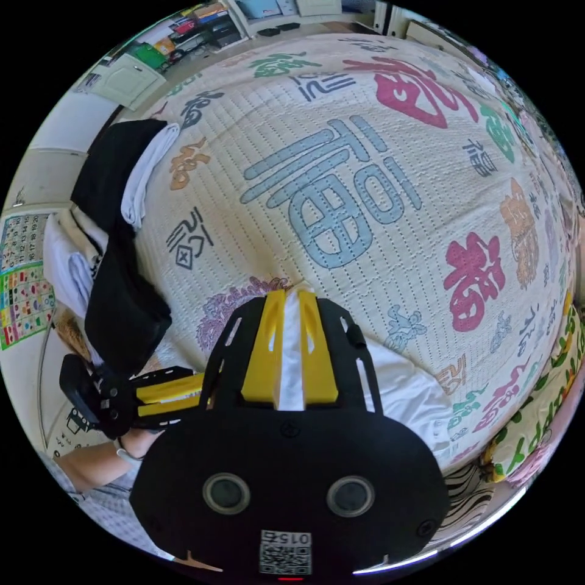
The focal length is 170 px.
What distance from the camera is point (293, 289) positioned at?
0.494 feet
